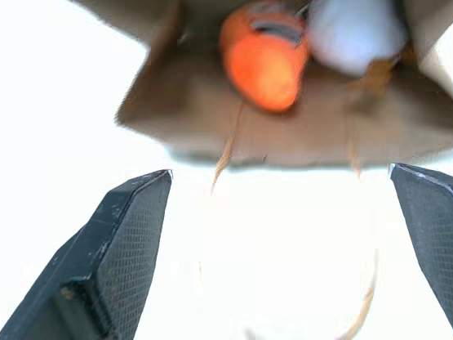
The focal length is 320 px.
Operator: Edge to edge, how wide is the orange plush toy @ x=264, y=46?
A: 5.6 centimeters
B: 3.4 centimeters
Robot: A: 5.6 centimeters
Operator: If I drew a straight line from the white oval plush toy @ x=356, y=29 to the orange plush toy @ x=264, y=46, how long would it be?
A: 9.3 centimeters
B: 2.6 centimeters
C: 6.1 centimeters
D: 4.0 centimeters
Robot: C: 6.1 centimeters
Operator: Give me a length estimate for the orange plush toy @ x=264, y=46.
A: 14.0 centimeters
B: 7.9 centimeters
Robot: B: 7.9 centimeters
